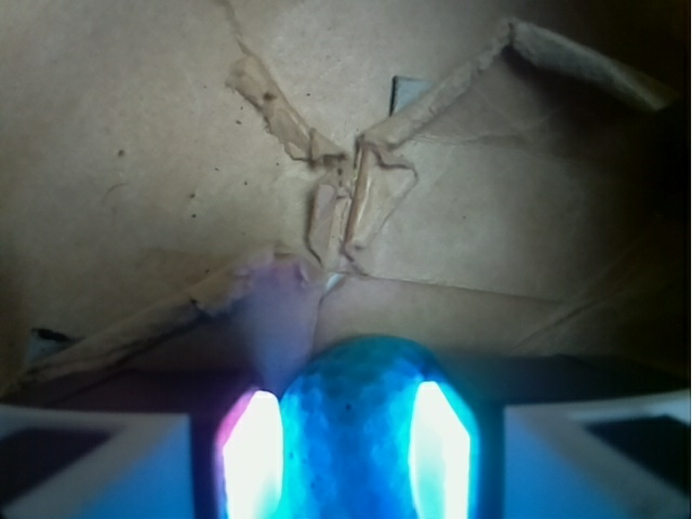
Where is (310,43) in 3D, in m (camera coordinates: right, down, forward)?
(-0.003, -0.039, 0.062)

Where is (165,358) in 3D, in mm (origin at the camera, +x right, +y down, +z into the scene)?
(-29, 17, 63)

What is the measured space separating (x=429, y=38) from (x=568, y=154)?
0.037 metres

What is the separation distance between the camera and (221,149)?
0.061 m

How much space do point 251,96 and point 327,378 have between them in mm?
51

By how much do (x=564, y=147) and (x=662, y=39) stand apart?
4.5 centimetres

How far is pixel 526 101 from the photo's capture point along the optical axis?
67mm

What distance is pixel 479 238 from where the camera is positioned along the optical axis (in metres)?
0.071

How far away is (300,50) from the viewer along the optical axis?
0.061m

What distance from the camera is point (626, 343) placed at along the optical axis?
7.7cm

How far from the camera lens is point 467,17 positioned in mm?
66

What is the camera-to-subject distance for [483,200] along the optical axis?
0.229 feet

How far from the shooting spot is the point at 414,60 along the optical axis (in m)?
0.065

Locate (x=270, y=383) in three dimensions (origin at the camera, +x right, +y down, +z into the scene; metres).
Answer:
(-0.011, 0.022, 0.066)

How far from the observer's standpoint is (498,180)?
0.230 ft

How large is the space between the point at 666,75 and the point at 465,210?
0.065 meters

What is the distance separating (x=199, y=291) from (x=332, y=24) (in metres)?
0.053

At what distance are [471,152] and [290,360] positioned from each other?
5.3 centimetres
